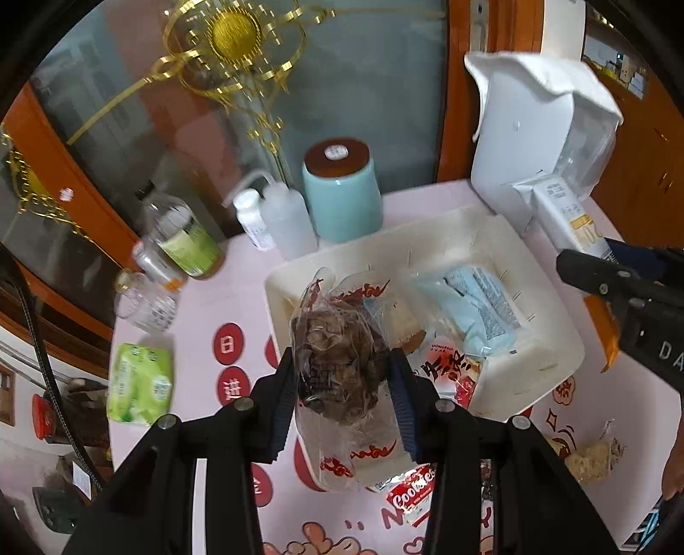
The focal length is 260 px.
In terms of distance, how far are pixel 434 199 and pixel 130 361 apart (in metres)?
0.575

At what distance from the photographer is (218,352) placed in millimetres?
350

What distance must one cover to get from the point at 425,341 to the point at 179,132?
43.6 centimetres

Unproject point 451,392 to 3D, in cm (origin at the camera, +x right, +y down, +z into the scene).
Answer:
(11.0, 10.2, 23.2)

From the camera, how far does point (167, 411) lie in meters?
0.308

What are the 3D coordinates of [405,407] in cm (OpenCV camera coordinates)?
(2.3, 4.1, 8.4)

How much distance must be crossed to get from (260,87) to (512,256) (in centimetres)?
40.6

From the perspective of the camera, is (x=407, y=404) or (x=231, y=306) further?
(x=231, y=306)

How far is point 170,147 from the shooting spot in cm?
29.5

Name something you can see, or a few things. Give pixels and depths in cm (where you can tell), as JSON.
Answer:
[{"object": "clear-wrapped brown snack", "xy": [338, 354]}, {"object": "green packet", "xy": [139, 384], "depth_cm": 29.4}, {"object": "white kettle", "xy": [526, 141], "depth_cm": 24.1}, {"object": "cream tray", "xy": [535, 264], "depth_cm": 25.6}, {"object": "teal canister", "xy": [342, 192], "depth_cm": 32.1}, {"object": "puffed snack", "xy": [594, 457]}]

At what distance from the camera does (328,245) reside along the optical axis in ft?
1.346

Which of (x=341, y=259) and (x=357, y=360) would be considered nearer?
(x=357, y=360)

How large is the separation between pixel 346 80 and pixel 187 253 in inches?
13.73

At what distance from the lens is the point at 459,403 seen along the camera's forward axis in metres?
0.227

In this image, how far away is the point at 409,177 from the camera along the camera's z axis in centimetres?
48.9

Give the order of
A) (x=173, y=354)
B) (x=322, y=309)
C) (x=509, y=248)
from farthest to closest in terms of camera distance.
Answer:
(x=173, y=354)
(x=509, y=248)
(x=322, y=309)

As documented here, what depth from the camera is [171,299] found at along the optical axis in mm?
403

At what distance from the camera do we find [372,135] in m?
0.389
